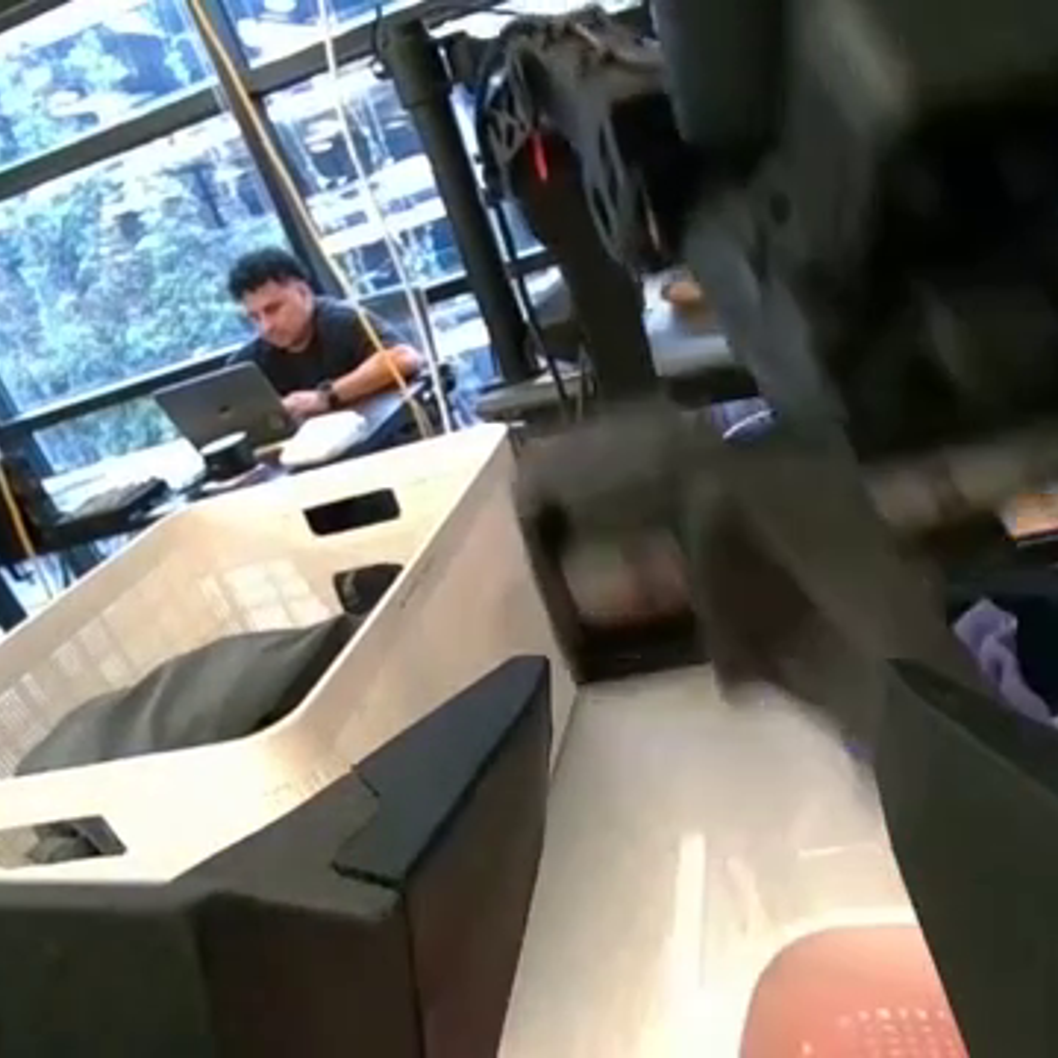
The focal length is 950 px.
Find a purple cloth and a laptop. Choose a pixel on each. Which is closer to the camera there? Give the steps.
Purple cloth: at (988, 627), depth ≈ 52.0 cm
Laptop: at (224, 401), depth ≈ 233.7 cm
Comparison: 52.0 < 233.7
Closer to the camera: purple cloth
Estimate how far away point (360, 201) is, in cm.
325.6
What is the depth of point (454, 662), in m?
0.522
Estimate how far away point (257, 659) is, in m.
0.458
